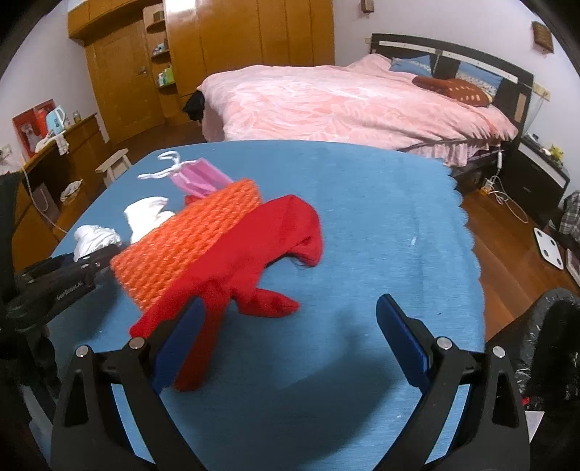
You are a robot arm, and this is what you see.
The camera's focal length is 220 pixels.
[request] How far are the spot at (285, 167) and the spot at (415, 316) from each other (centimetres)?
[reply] 23.7
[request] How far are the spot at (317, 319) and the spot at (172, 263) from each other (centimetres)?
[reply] 10.6
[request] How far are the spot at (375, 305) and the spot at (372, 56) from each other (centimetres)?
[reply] 261.3
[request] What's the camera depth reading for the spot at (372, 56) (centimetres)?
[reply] 165.3
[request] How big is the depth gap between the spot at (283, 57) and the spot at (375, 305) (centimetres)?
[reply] 213.4
